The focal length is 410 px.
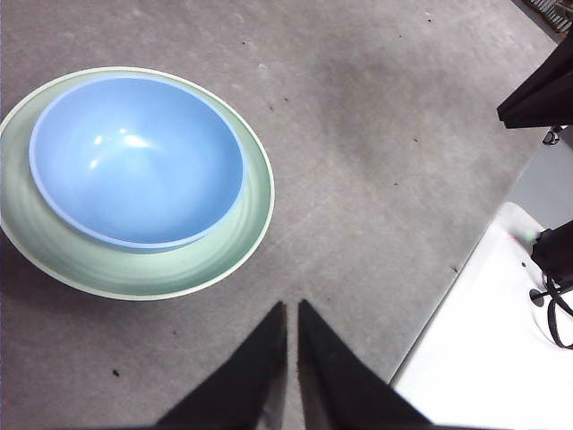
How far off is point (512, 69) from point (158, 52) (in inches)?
22.40

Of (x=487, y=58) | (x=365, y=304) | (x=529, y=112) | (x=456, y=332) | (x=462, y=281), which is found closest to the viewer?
(x=529, y=112)

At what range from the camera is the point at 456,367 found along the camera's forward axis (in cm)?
36.6

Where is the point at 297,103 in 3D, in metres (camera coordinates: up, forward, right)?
(0.120, 0.437, 0.005)

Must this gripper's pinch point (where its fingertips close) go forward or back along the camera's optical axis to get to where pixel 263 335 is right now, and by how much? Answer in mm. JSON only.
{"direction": "back", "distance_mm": 25}

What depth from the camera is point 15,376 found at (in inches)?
9.50

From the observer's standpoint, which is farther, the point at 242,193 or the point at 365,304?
the point at 365,304

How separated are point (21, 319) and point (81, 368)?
0.048 m

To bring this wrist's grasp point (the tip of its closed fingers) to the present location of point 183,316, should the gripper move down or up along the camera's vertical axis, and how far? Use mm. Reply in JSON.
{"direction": "down", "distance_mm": 44}

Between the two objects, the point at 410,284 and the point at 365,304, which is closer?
the point at 365,304

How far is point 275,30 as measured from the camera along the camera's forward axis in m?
0.476

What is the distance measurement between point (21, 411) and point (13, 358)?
0.031 m

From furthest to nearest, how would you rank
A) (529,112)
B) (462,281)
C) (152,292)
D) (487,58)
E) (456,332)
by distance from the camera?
(487,58), (462,281), (456,332), (529,112), (152,292)

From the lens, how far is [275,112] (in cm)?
41.8

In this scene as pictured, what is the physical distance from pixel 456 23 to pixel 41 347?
0.710 meters

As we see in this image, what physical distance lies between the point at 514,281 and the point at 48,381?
437 mm

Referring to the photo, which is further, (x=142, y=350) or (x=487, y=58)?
(x=487, y=58)

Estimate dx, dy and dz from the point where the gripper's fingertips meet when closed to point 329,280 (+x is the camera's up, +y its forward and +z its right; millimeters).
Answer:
(-28, 232, 30)

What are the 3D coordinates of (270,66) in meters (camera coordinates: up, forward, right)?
(0.163, 0.446, -0.024)

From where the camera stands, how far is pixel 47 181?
259 millimetres

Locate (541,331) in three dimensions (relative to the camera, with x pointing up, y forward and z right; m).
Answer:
(-0.121, 0.428, 0.260)

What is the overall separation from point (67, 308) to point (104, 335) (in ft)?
0.097

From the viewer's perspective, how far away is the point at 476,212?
1.551ft

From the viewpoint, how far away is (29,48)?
1.125 feet

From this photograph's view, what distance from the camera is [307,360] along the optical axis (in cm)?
9.5

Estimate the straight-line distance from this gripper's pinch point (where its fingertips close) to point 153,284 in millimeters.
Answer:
166

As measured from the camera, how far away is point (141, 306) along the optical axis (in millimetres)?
287
